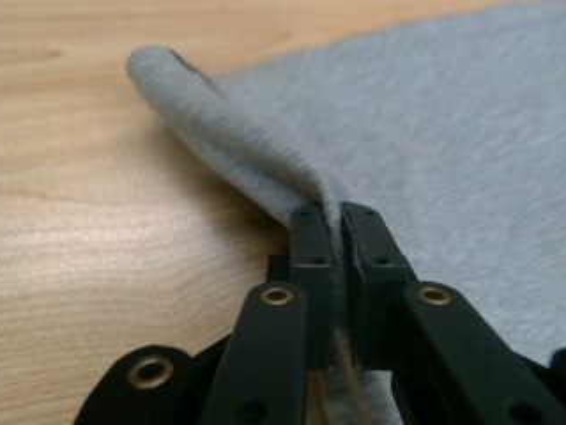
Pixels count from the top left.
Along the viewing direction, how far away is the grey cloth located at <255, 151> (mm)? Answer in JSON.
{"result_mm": 101}

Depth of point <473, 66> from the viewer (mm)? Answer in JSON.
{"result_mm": 185}

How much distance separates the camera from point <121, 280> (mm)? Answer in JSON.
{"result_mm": 128}

